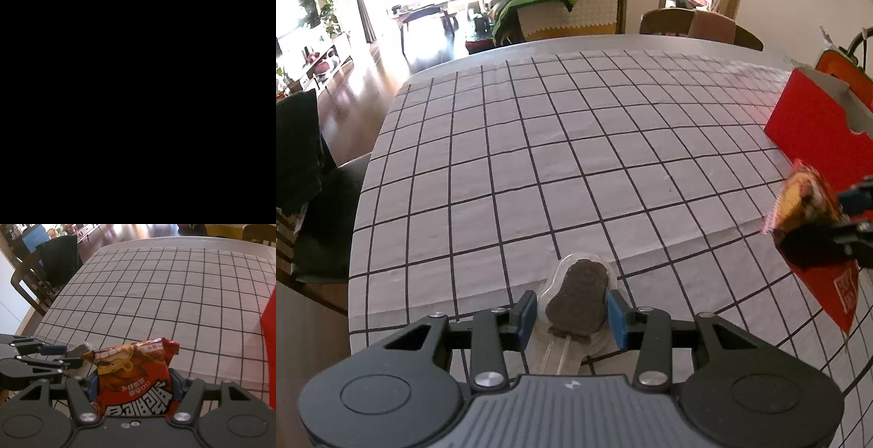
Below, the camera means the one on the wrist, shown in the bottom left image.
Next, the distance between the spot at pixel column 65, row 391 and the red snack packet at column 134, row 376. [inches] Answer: My estimate is 2.1 in.
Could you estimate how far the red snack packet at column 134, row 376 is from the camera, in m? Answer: That's 0.117 m.
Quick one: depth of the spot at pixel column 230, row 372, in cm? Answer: 19.8 cm, roughly.
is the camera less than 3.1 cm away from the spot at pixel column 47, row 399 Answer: no
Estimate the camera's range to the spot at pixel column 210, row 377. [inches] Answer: Close to 8.0 in.
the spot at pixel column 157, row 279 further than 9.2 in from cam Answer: yes
